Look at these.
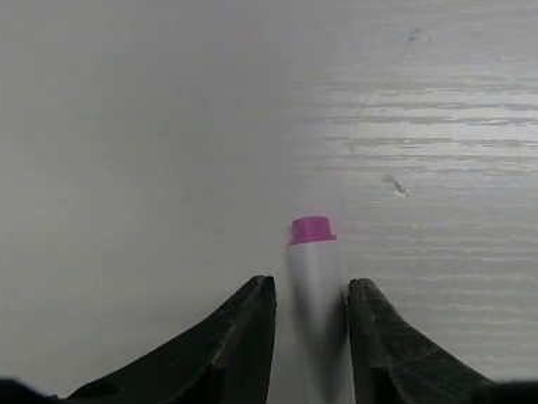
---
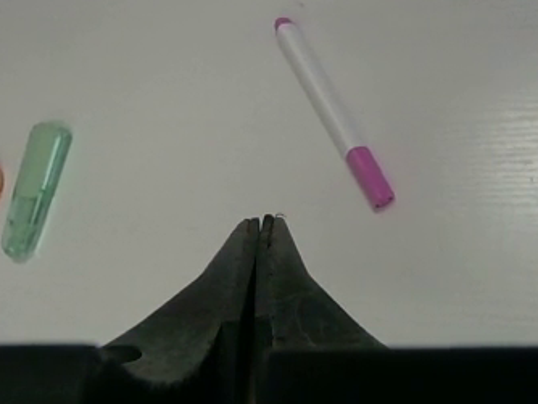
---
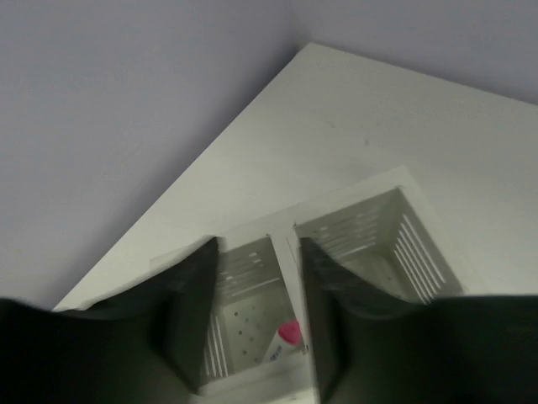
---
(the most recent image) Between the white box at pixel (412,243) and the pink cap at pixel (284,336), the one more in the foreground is the pink cap.
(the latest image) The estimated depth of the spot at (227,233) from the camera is 23.0 cm.
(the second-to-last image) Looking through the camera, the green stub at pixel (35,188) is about 39.0 cm away.
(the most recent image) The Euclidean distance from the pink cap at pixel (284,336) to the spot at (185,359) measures 11.4 cm.
